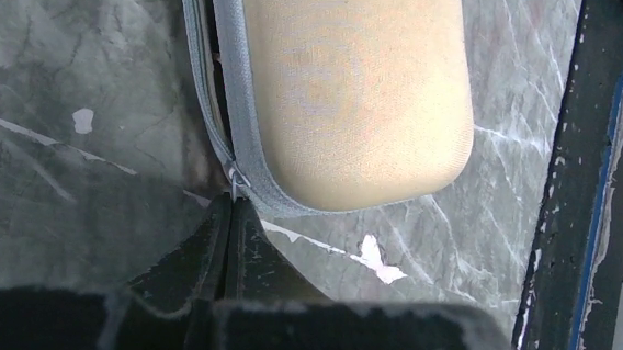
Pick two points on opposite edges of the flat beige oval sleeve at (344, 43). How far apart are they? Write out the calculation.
Actual size: about 6.7 cm
Opposite edges: (220, 54), (463, 33)
Apparent size = sqrt((463 - 220)^2 + (54 - 33)^2) = 244 px
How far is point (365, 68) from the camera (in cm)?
11.8
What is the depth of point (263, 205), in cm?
15.2
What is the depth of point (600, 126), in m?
0.318
